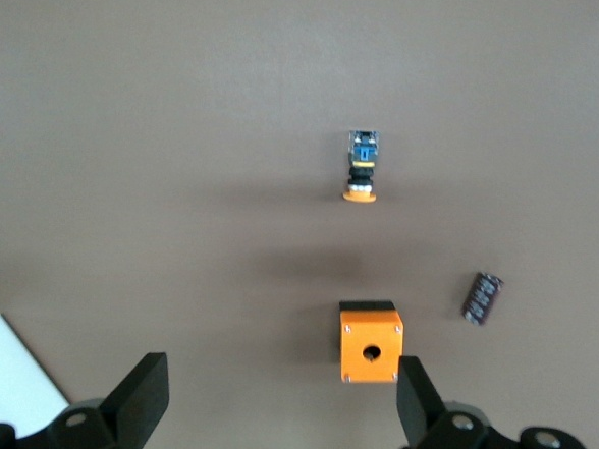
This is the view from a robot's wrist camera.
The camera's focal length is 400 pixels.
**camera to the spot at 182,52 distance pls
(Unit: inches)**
17.8

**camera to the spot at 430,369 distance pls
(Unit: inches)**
21.4

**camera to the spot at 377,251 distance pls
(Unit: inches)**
19.8

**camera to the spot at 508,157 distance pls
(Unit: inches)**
18.4

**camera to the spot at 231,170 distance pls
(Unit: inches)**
19.1

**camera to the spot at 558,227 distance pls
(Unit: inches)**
19.1

